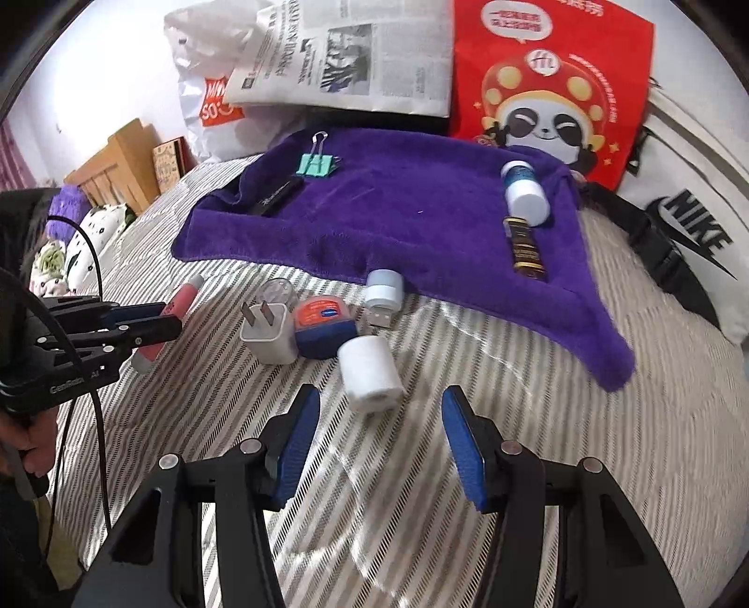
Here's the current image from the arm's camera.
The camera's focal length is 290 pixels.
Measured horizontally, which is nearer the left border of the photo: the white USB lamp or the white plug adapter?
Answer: the white plug adapter
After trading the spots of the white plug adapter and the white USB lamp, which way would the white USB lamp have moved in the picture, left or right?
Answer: left
